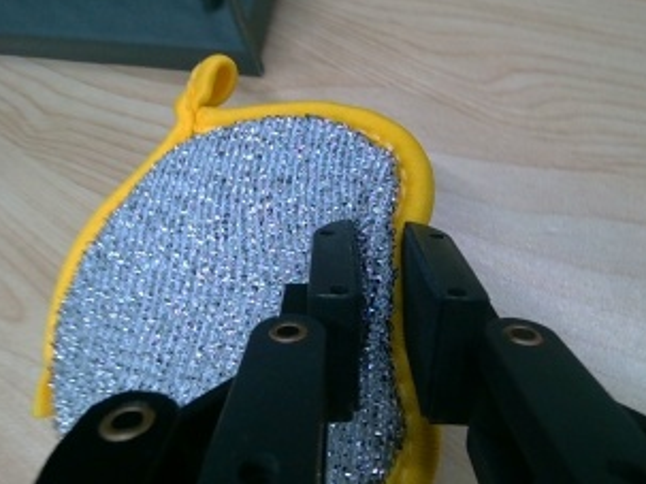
1. Where along the depth axis is the surface at (60, 28), counting from the camera? A rough figure will do. Tell me briefly.
Around 20 cm.
2. What is the depth value of the table at (638, 150)? A rough figure will do. Tell me briefly.
14 cm, roughly.
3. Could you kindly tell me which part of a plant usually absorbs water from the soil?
The roots
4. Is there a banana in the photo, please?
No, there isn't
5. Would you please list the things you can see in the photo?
A sparkly scrubbing pad, black gripper fingers, a dark object and a wood-grain surface
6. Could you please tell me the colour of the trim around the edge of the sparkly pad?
Yellow
